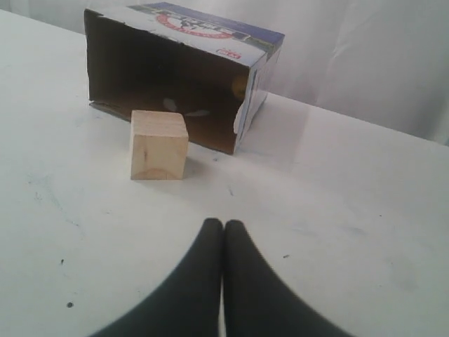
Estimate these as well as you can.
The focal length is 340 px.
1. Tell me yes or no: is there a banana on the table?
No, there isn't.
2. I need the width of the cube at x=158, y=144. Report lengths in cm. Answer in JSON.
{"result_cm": 6.2}
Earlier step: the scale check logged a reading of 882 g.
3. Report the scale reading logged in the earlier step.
882 g
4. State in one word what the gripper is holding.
Nothing
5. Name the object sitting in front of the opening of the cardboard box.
A light wooden block.
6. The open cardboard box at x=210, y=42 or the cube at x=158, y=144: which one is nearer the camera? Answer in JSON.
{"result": "cube"}
